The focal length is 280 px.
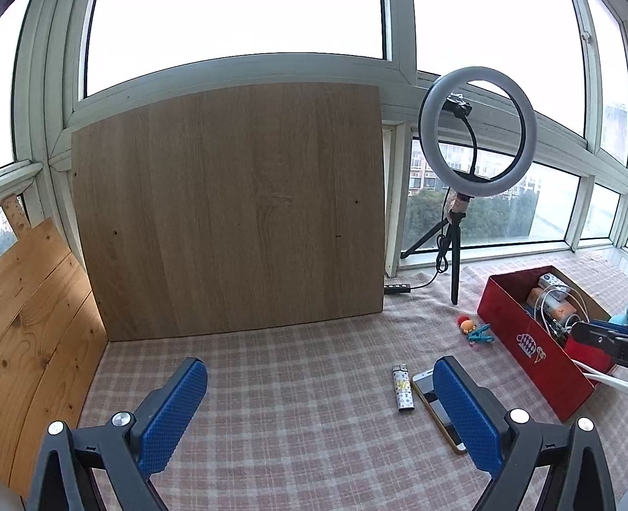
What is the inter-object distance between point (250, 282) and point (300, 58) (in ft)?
1.296

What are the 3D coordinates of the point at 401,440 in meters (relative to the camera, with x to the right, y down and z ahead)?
(0.110, 0.230, 0.273)

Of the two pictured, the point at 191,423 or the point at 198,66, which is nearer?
the point at 191,423

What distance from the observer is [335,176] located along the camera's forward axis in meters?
0.425

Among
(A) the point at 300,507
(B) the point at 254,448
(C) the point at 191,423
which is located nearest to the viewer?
(A) the point at 300,507

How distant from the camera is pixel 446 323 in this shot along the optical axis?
46.4 centimetres

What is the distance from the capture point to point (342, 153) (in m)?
0.417

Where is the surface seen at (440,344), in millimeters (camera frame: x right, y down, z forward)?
(219, 151, 420)

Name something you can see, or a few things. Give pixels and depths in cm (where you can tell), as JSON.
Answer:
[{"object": "patterned lighter", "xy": [403, 387], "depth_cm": 33.9}, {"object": "phone", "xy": [436, 407]}, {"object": "wooden board", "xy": [231, 208], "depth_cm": 40.8}, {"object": "blue clip", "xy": [481, 335], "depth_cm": 41.2}, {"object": "red box", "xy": [544, 364], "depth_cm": 29.2}]

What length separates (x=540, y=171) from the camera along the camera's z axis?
628 millimetres

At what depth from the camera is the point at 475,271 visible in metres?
0.629

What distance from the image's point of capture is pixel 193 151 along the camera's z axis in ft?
1.225

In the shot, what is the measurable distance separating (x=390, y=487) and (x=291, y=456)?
0.126 m

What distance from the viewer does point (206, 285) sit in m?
0.431

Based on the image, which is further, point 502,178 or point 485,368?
point 502,178

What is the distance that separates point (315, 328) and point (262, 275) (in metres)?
0.132

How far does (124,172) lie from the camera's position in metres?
0.357

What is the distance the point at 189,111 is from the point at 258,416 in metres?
0.458
